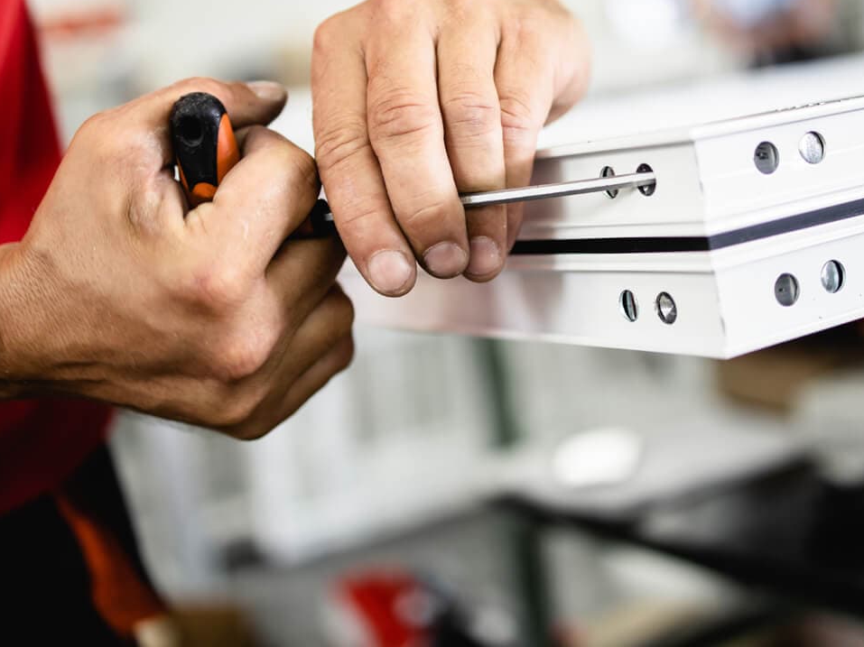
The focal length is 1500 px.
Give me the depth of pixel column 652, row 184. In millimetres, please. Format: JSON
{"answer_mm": 380}
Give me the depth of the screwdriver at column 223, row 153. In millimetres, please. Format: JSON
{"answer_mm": 427}
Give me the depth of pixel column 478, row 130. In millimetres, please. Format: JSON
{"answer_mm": 416}
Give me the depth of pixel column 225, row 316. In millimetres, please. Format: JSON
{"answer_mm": 417}
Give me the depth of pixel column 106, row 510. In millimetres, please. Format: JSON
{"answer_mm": 601}
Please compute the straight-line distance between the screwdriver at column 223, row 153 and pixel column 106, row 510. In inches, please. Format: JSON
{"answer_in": 9.3}
